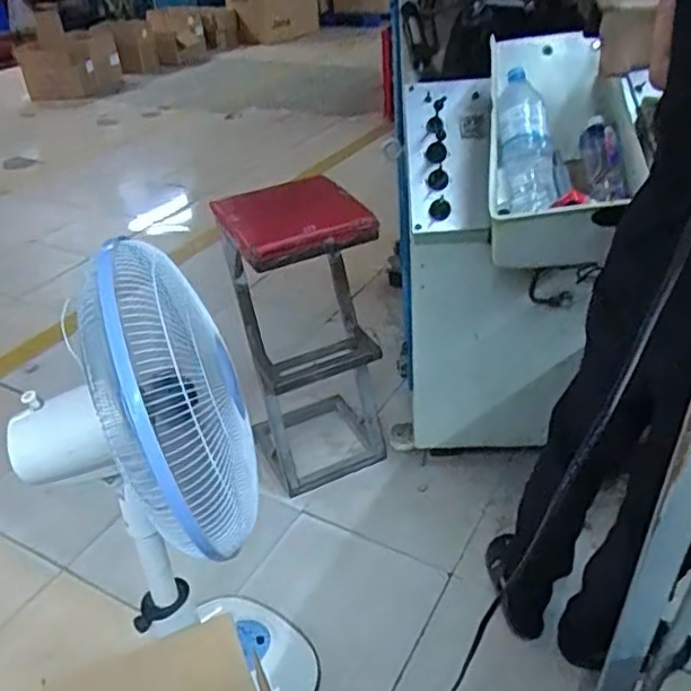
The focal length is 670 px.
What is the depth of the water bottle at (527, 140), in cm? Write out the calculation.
Edges: (520, 66), (519, 214)
Real span: about 26.6 cm
Apparent span = sqrt((520 - 519)^2 + (214 - 66)^2) = 148 px
Distance = focal length * real span / apparent span = 670 * 26.6 / 148 = 120.4 cm
